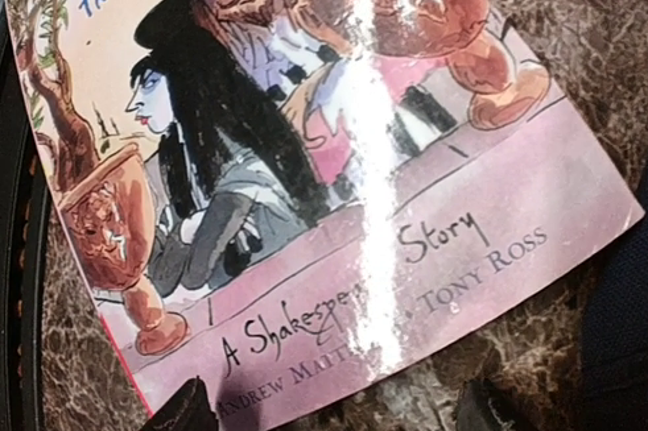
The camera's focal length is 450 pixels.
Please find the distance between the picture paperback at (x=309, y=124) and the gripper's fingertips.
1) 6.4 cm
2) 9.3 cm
1
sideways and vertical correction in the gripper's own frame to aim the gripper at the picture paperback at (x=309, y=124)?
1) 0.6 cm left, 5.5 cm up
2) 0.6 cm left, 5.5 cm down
1
